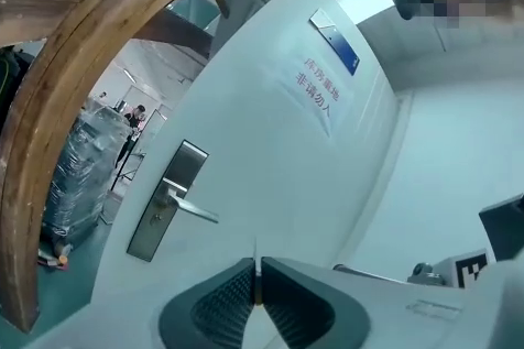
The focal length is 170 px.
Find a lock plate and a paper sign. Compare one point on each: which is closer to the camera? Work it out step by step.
Lock plate: pixel (164, 202), depth ≈ 37.8 cm
Paper sign: pixel (315, 88), depth ≈ 49.1 cm
Depths: 37.8 < 49.1
Closer to the camera: lock plate
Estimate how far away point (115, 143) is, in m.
0.908
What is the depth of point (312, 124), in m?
0.511
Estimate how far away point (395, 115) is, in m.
0.739
